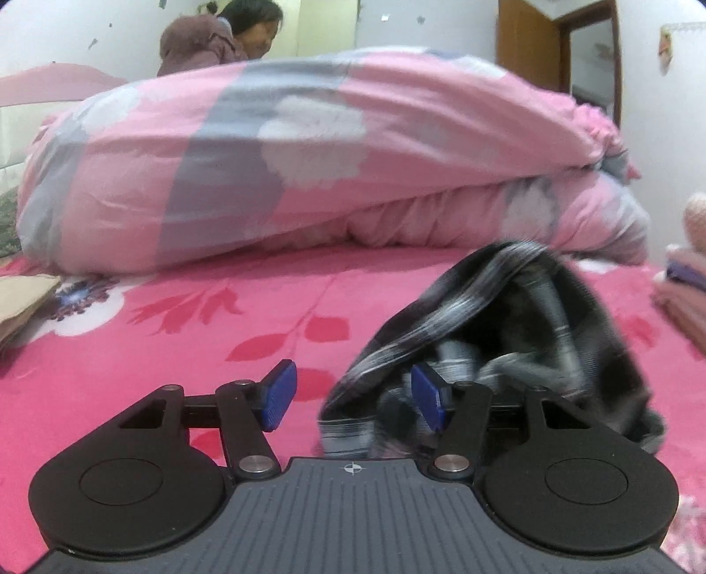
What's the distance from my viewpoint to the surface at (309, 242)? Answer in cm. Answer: Roughly 50.4 cm
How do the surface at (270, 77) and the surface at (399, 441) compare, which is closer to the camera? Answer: The surface at (399, 441)
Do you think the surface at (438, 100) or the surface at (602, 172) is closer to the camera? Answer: The surface at (438, 100)
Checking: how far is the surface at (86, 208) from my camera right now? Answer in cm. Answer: Roughly 32.4 cm
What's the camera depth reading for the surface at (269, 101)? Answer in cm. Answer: Roughly 33.2 cm
